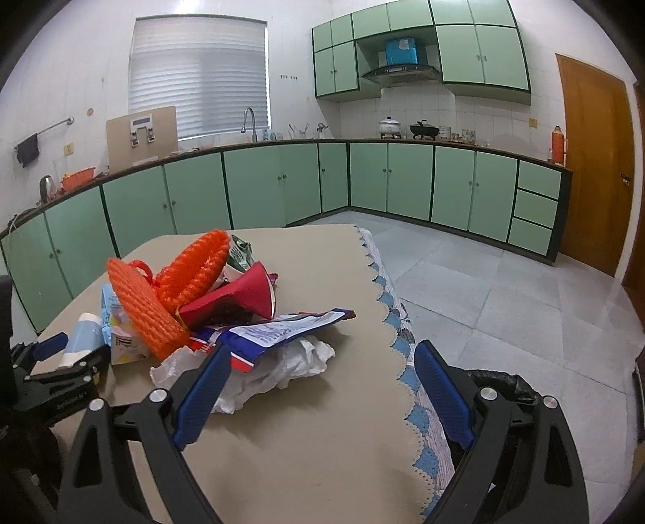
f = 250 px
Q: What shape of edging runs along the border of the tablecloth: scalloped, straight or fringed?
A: Scalloped
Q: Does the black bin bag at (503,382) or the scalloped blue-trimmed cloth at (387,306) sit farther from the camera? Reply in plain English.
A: Checking the black bin bag at (503,382) against the scalloped blue-trimmed cloth at (387,306), the farther from the camera turns out to be the black bin bag.
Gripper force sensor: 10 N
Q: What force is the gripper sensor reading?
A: The gripper force sensor reads 10 N.
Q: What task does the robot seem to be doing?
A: Clearing rubbish off a table
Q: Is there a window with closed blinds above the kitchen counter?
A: Yes, a window with closed blinds is above the counter.
